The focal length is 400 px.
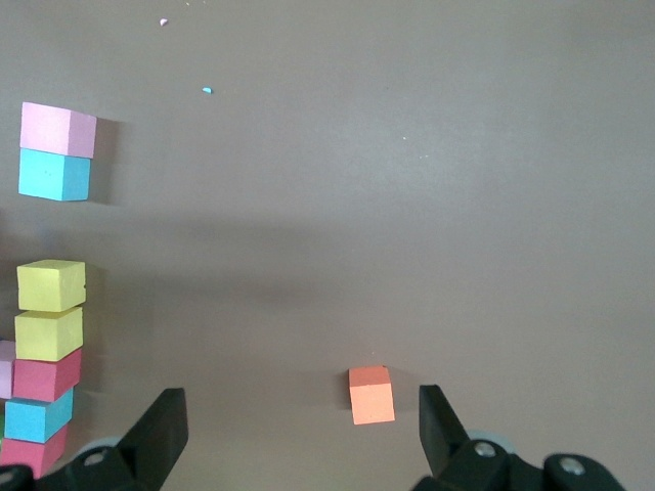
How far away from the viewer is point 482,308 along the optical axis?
1.983 feet

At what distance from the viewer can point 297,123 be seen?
22.29 inches

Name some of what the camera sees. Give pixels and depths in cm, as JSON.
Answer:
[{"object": "loose orange block", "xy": [370, 393], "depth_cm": 56.6}]

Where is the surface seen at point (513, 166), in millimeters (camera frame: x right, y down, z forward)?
(266, -117, 571)

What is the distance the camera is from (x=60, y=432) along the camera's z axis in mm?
624

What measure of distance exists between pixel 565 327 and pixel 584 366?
0.07 metres

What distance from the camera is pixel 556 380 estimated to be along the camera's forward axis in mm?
620

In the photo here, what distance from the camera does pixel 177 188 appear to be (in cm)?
58.3

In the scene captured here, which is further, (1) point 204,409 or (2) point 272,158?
(1) point 204,409

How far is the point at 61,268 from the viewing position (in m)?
0.55

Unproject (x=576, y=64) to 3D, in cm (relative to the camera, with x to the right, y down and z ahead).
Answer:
(34.5, -25.5, 54.8)

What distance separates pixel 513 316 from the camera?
23.84 inches

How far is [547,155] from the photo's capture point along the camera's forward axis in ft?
1.86

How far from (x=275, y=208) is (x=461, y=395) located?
0.41 metres

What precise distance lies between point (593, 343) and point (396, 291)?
31.9 centimetres

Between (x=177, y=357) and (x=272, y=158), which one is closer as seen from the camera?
(x=272, y=158)

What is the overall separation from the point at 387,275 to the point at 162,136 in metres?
0.39
